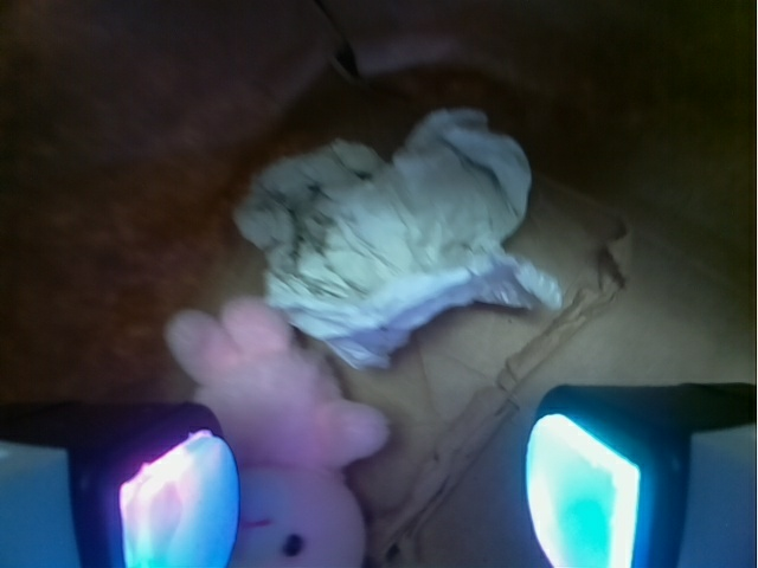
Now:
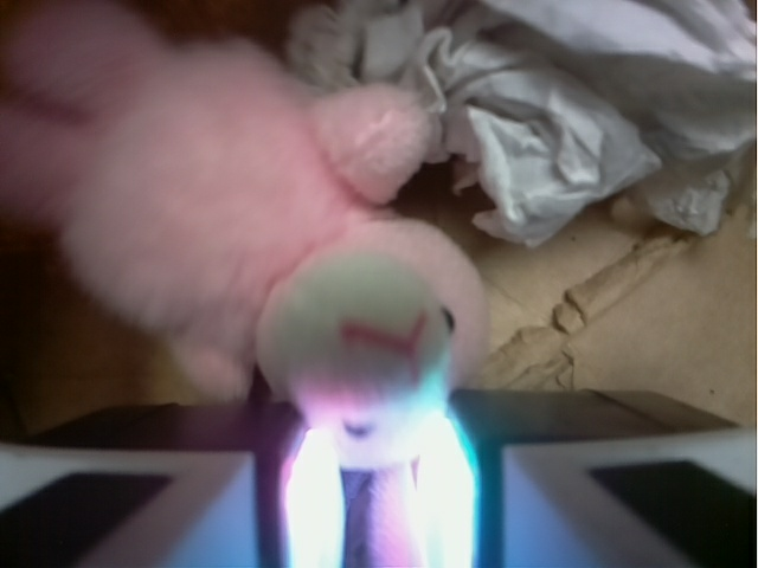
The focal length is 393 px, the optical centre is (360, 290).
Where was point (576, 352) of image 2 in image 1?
[520, 400]
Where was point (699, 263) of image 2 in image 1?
[598, 326]
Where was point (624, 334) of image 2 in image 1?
[549, 384]
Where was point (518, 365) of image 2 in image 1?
[478, 416]
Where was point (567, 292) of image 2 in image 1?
[507, 360]
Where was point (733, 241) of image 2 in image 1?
[625, 305]
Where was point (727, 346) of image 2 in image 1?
[631, 381]
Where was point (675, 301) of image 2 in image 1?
[584, 356]
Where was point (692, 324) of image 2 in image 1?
[599, 370]
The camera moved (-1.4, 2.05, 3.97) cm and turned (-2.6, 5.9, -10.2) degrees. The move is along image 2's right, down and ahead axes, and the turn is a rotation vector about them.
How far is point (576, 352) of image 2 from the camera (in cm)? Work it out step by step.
Match in image 1: (520, 400)
Lens distortion: small
Without the rotation = (520, 400) rotated by (2.6, -5.9, 10.2) degrees = (454, 400)
Shift in x = 454 - 576 = -122 px
Pixels from centre = 454 - 360 = 94 px
Depth = (focal length × move right - pixels from centre × move ahead) / shift = (393 × (-1.4) - 94 × 3.97) / (-122) = (-550.2 - 373.18) / (-122) = -923.38 / (-122) = 7.6 cm
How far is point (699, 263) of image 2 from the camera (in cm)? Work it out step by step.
Match in image 1: (598, 326)
Lens distortion: too large to triangulate
Estimated depth ≈ 7.0 cm
